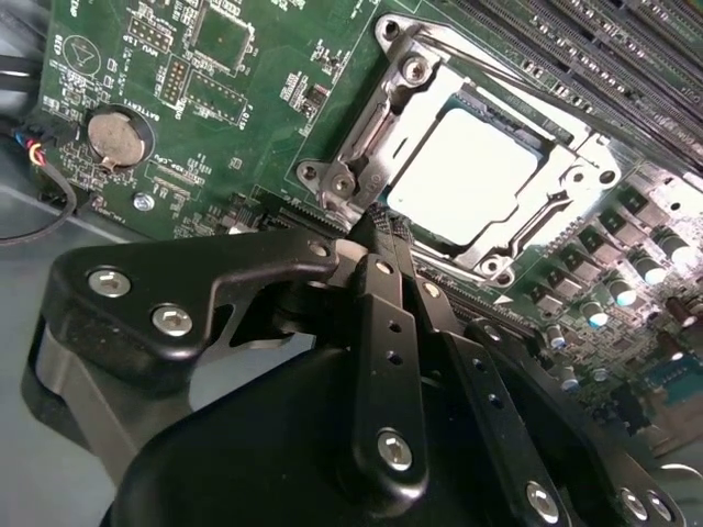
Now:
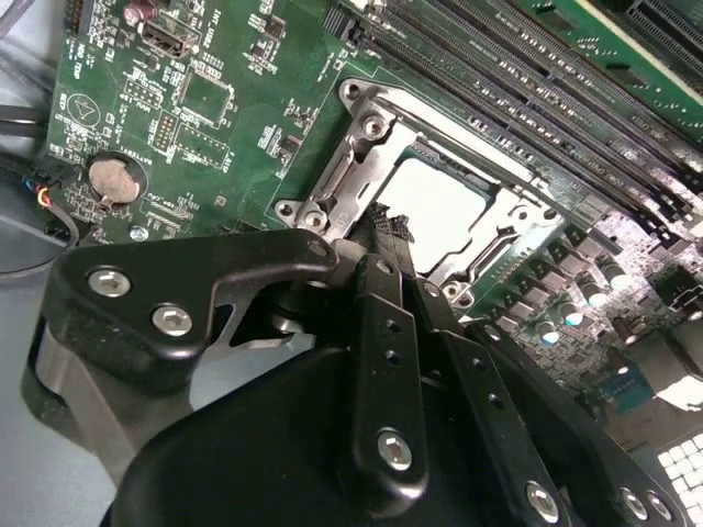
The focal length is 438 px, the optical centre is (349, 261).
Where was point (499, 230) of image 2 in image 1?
[549, 195]
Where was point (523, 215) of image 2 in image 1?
[578, 177]
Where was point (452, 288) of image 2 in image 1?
[492, 263]
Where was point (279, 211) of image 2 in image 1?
[301, 174]
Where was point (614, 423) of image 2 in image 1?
[662, 415]
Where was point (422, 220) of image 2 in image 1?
[461, 184]
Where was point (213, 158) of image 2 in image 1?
[229, 112]
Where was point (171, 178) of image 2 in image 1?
[181, 136]
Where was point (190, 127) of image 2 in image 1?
[203, 75]
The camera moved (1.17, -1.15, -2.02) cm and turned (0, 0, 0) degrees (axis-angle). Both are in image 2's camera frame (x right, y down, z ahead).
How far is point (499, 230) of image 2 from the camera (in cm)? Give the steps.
In image 1: (549, 195)
Lens distortion: small
With the camera's turn undone = (549, 195) rotated by (0, 0, 0) degrees = (549, 195)
Parallax in x = 549 - 499 = 50 px
Pixels from centre = 549 - 349 = 200 px
Depth = (focal length * move right - pixels from centre * move ahead) / parallax = (438 * 1.17 - 200 * (-2.02)) / 50 = (512.46 - (-404)) / 50 = 916.46 / 50 = 18.3 cm
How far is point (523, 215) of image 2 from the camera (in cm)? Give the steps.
In image 1: (578, 177)
Lens distortion: small
With the camera's turn undone = (578, 177) rotated by (0, 0, 0) degrees = (578, 177)
Parallax in x = 578 - 523 = 55 px
Pixels from centre = 578 - 349 = 229 px
Depth = (focal length * move right - pixels from centre * move ahead) / parallax = (438 * 1.17 - 229 * (-2.02)) / 55 = (512.46 - (-462.58)) / 55 = 975.04 / 55 = 17.7 cm
